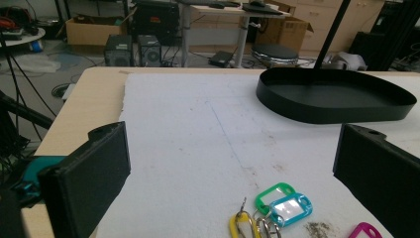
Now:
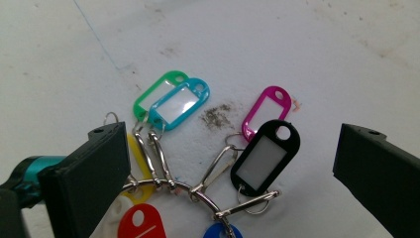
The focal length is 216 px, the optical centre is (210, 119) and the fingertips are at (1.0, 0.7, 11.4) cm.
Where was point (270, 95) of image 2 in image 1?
[366, 230]
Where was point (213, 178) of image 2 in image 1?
out of view
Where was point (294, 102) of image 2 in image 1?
out of view
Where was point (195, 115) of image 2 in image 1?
[300, 223]
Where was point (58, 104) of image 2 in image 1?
[200, 177]
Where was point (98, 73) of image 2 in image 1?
[228, 166]
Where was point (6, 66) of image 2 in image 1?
[169, 140]
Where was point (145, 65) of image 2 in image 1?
[262, 172]
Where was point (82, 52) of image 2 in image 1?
[218, 147]
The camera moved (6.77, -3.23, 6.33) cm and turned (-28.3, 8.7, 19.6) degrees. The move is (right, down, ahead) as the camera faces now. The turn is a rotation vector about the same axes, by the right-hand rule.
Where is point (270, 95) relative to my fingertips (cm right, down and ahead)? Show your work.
In image 1: (366, 230)
Lens distortion: small
With the camera's turn undone = (366, 230) rotated by (28.3, -8.7, -19.6) degrees = (320, 69)
Shift in x = 320 - 270 = 50 px
Pixels from centre = 320 - 210 = 110 px
Depth = (focal length * move right - pixels from centre * move ahead) / shift = (216 * 6.77 - 110 * 6.33) / 50 = (1462.32 - 696.3) / 50 = 766.02 / 50 = 15.3 cm
Right of the camera = (x - centre x) * depth / focal length = (270 - 210) * 15.3 / 216 = 4.2 cm
Down from the camera = (y - centre y) * depth / focal length = (95 - 119) * 15.3 / 216 = -1.7 cm
From the fingertips = (right, down, depth) - fingertips = (4.2, -1.7, 15.3) - (1.0, 0.7, 11.4) = (3.2, -2.4, 3.9) cm
Would the fingertips close on that exact spot? no
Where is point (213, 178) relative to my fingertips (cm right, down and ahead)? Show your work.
In image 1: out of view, so can't triangulate
Estimated depth: about 12.4 cm
Right of the camera = (x - centre x) * depth / focal length = (213 - 210) * 12.4 / 216 = 0.2 cm
Down from the camera = (y - centre y) * depth / focal length = (178 - 119) * 12.4 / 216 = 3.4 cm
From the fingertips = (right, down, depth) - fingertips = (0.2, 3.4, 12.4) - (1.0, 0.7, 11.4) = (-0.8, 2.7, 1.0) cm
Would the fingertips close on that exact spot? no
